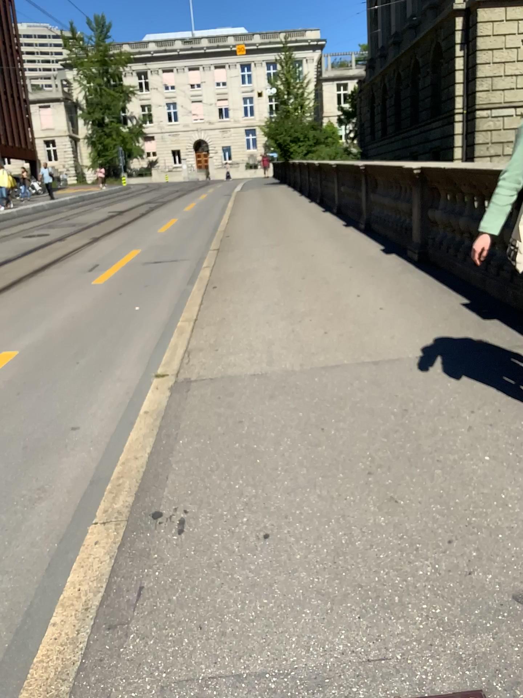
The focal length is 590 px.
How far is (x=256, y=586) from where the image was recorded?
1.92 m

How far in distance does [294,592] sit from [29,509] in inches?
54.6

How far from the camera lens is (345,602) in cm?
180

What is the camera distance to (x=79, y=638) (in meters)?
1.78

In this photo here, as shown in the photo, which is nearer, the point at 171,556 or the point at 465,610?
the point at 465,610

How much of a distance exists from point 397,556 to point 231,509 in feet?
2.28

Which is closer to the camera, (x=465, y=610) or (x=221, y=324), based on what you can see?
(x=465, y=610)

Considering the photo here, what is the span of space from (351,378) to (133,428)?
4.35ft

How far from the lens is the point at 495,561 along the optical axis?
1910mm

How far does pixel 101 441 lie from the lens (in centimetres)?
321

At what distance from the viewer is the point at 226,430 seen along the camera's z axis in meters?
3.03

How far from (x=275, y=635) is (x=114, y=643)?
482 mm

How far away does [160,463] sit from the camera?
2.77 m

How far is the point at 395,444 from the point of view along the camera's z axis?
272 cm

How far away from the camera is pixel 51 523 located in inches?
99.1

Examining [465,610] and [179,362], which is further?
[179,362]

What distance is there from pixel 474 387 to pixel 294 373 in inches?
42.8

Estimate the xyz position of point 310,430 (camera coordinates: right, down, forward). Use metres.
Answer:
(0.24, 0.42, 2.94)

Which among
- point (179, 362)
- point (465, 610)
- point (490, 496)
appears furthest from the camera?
point (179, 362)

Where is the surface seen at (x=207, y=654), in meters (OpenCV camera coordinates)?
(-0.16, 0.87, 1.67)

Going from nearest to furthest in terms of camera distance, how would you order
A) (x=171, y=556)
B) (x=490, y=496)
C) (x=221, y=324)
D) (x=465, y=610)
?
(x=465, y=610) < (x=171, y=556) < (x=490, y=496) < (x=221, y=324)

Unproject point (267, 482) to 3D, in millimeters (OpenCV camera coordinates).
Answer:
(19, 584, 2525)

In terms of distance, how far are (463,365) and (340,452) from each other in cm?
131
